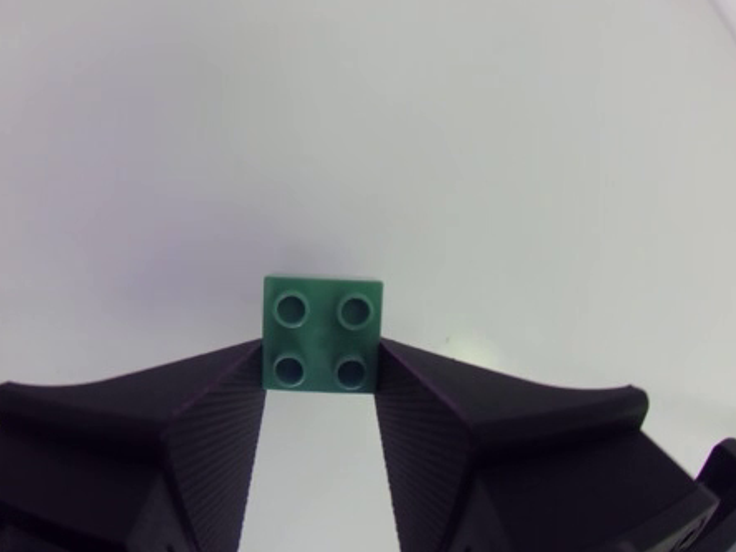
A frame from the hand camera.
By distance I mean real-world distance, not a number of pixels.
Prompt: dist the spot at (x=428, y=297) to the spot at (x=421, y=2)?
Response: From the spot at (x=428, y=297) to the spot at (x=421, y=2) it is 6.1 in.

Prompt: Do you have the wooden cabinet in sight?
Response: no

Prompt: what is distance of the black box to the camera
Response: I don't see the black box anywhere in the frame.

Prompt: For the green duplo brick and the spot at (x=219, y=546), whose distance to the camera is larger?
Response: As for the green duplo brick and the spot at (x=219, y=546), the farther away is the green duplo brick.

